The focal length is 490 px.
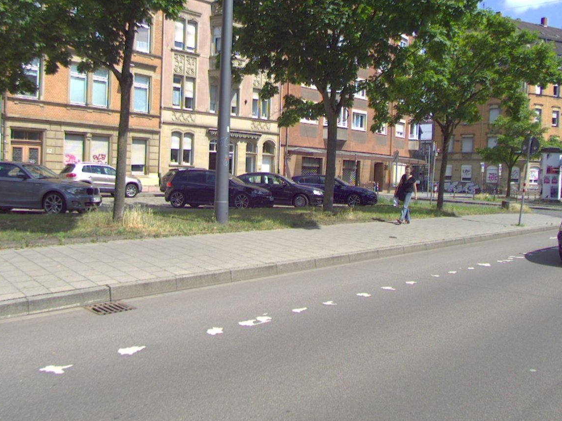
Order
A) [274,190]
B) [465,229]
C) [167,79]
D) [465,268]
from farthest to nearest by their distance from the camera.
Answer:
[167,79], [274,190], [465,229], [465,268]

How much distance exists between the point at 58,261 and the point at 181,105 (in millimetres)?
24934

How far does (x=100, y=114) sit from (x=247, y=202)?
13.8 m

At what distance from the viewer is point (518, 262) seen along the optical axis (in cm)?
1002

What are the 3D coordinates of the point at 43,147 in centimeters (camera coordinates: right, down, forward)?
(-1248, -316, 2437)

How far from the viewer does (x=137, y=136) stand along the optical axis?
2847cm

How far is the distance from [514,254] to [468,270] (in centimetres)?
275

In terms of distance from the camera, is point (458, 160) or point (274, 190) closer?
point (274, 190)

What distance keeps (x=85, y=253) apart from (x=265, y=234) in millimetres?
4352

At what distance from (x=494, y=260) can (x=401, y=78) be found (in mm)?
9732

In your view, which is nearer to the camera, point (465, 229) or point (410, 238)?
point (410, 238)

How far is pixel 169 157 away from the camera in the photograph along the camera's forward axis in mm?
30211

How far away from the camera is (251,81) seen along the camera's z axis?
34.2m

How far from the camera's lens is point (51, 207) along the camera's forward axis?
12.1 m

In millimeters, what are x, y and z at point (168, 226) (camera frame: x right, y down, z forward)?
(-2441, 343, 10494)

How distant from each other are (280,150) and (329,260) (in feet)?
90.8

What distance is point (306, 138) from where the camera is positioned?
126ft

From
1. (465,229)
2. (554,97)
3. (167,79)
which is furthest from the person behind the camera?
(554,97)

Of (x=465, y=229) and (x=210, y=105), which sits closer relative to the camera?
(x=465, y=229)

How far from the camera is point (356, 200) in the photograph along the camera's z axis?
863 inches

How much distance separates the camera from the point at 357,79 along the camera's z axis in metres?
15.6

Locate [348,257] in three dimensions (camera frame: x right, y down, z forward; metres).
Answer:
(1.25, 0.85, 9.56)

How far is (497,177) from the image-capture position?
62.0 meters
